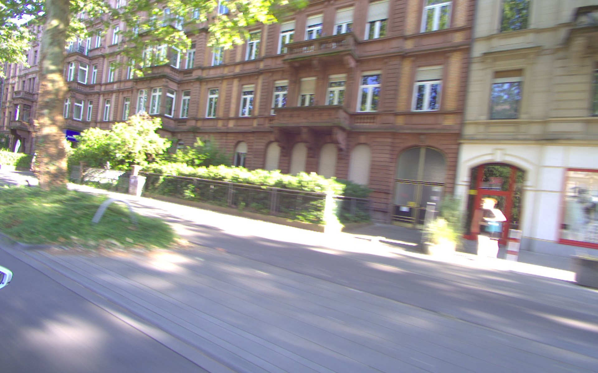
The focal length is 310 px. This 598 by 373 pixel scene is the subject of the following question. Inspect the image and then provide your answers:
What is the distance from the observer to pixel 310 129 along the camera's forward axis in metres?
16.8

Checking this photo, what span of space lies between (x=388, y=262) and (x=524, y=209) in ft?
29.8

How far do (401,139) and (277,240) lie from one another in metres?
9.75

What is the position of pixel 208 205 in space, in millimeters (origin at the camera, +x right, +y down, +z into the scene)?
(-4021, 452, 13439)

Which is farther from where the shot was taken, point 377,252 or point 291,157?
point 291,157

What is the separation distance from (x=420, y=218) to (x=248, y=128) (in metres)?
12.2

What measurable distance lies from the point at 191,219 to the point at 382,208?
9.30 meters

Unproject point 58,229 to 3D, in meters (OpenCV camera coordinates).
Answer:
(-4.33, 0.60, 5.50)

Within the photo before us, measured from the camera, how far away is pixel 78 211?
6.00 m

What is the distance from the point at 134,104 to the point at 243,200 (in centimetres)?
1835

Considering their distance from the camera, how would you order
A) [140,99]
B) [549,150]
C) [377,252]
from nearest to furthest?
[377,252] → [549,150] → [140,99]

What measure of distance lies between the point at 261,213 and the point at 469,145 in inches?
380

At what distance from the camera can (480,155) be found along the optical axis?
1352 cm

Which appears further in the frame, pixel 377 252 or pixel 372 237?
pixel 372 237

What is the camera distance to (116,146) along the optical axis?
17.1 metres

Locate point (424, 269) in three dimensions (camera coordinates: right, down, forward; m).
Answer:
(2.77, 1.61, 6.87)

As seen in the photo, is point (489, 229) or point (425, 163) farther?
point (425, 163)

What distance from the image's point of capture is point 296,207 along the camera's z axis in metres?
11.4

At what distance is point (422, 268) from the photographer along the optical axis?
6.97 m

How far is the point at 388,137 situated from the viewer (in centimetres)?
1547

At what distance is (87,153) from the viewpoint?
19.8 m

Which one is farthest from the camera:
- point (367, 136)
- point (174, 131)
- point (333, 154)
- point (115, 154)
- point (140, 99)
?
point (140, 99)

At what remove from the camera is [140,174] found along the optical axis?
18.2 meters
